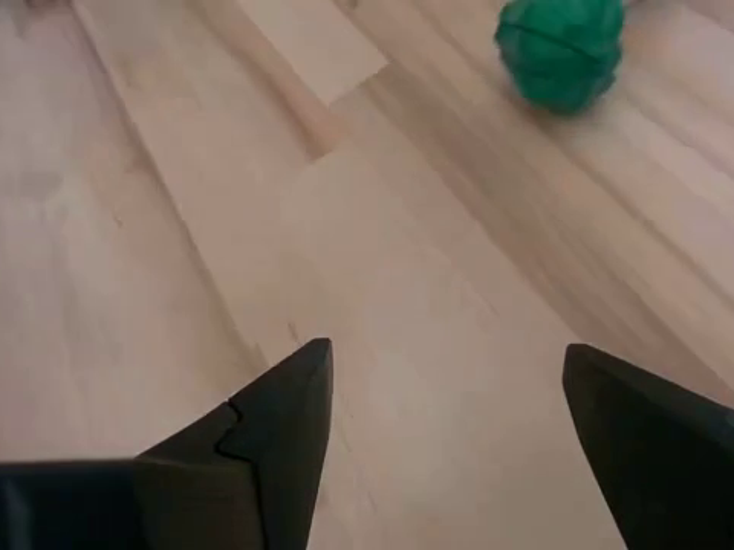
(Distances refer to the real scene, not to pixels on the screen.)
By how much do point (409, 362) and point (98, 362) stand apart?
150 millimetres

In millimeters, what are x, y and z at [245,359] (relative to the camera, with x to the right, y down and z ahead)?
(-52, 37, 219)

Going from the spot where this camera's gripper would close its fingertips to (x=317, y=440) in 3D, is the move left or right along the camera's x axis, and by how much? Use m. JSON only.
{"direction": "left", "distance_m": 0.026}

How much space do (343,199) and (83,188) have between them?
0.161m

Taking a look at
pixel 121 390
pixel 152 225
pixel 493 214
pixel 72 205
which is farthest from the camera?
pixel 72 205

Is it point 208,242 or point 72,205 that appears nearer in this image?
point 208,242

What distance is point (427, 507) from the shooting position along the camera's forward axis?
0.574 ft

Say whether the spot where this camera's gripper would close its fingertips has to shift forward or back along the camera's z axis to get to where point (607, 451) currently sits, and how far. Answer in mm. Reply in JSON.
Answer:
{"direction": "back", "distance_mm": 20}

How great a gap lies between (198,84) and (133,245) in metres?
0.105

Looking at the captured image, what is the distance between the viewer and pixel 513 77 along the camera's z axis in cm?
21.6

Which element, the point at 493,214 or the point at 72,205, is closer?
the point at 493,214

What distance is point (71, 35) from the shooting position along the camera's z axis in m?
0.357

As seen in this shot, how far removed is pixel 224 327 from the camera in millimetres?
229

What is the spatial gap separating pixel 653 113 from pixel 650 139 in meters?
0.014

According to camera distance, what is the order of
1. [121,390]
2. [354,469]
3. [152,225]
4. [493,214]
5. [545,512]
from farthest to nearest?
[152,225] > [121,390] > [493,214] > [354,469] > [545,512]

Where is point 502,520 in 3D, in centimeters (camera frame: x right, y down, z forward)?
(4.7, 8.4, 16.6)

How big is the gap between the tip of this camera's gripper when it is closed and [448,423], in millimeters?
85

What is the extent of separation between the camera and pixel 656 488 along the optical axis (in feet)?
0.245

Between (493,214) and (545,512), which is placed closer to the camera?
(545,512)

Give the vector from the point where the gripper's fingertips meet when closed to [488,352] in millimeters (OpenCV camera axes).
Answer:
(30, 10, 81)

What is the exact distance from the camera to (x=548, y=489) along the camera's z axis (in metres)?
0.166

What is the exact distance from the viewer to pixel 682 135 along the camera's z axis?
0.199 m

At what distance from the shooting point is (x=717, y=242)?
0.179m

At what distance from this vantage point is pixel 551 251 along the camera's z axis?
0.646 ft

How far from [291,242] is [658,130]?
0.169 metres

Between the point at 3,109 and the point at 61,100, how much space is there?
4.8cm

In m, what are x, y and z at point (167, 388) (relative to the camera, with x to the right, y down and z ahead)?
(-0.088, 0.051, 0.225)
